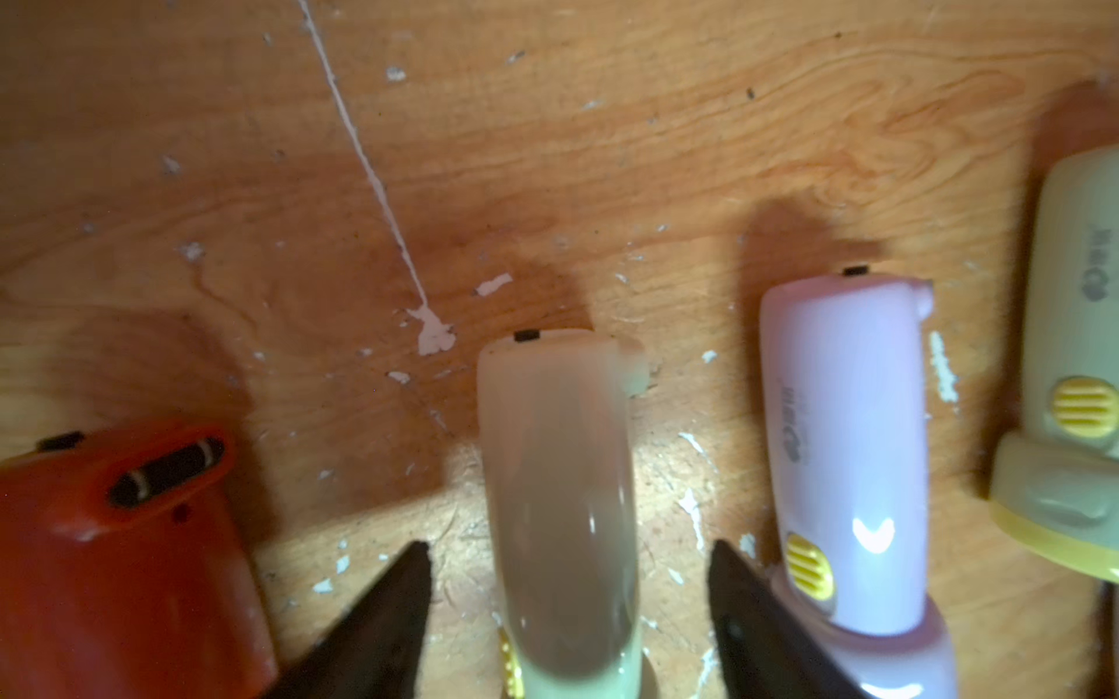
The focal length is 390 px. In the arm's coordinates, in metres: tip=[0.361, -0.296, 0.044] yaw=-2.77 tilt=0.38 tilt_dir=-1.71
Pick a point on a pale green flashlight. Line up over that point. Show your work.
Pale green flashlight: at (554, 472)
Where the gripper would land: (566, 559)
Gap right in the picture ~ -0.005 m
Gap up in the picture ~ 0.027 m
Picture right, in the arm's axes = (cos(yaw), sin(yaw)) = (cos(-2.77), sin(-2.77)) = (-0.932, -0.363)
Picture up, in the arm's axes = (-sin(yaw), cos(yaw)) = (0.363, -0.932)
Move = gap right * picture right + gap up * picture up = -0.005 * (-0.932, -0.363) + 0.027 * (0.363, -0.932) = (0.014, -0.023) m
New position = tip + move = (0.361, -0.296) + (0.014, -0.023) = (0.375, -0.319) m
Distance to move = sqrt(0.014**2 + (-0.023)**2) = 0.027 m
Lined up before the move (within 0.02 m)? 0.027 >= 0.02, so no
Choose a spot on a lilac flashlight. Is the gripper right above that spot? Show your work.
Lilac flashlight: at (847, 454)
Where the gripper would land: (566, 559)
Gap right in the picture ~ 0.072 m
Gap up in the picture ~ 0.022 m
Picture right, in the arm's axes = (cos(yaw), sin(yaw)) = (cos(-2.77), sin(-2.77)) = (-0.932, -0.363)
Picture up, in the arm's axes = (-sin(yaw), cos(yaw)) = (0.363, -0.932)
Move = gap right * picture right + gap up * picture up = 0.072 * (-0.932, -0.363) + 0.022 * (0.363, -0.932) = (-0.059, -0.047) m
New position = tip + move = (0.361, -0.296) + (-0.059, -0.047) = (0.302, -0.343) m
Distance to move = sqrt((-0.059)**2 + (-0.047)**2) = 0.075 m
Lined up (within 0.02 m)? 0.075 >= 0.02, so no
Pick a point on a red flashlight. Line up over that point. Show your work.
Red flashlight: at (122, 546)
Where the gripper would land: (566, 559)
Gap right in the picture ~ -0.084 m
Gap up in the picture ~ 0.018 m
Picture right, in the arm's axes = (cos(yaw), sin(yaw)) = (cos(-2.77), sin(-2.77)) = (-0.932, -0.363)
Picture up, in the arm's axes = (-sin(yaw), cos(yaw)) = (0.363, -0.932)
Move = gap right * picture right + gap up * picture up = -0.084 * (-0.932, -0.363) + 0.018 * (0.363, -0.932) = (0.085, 0.014) m
New position = tip + move = (0.361, -0.296) + (0.085, 0.014) = (0.446, -0.282) m
Distance to move = sqrt(0.085**2 + 0.014**2) = 0.086 m
Lined up before the move (within 0.02 m)? 0.086 >= 0.02, so no
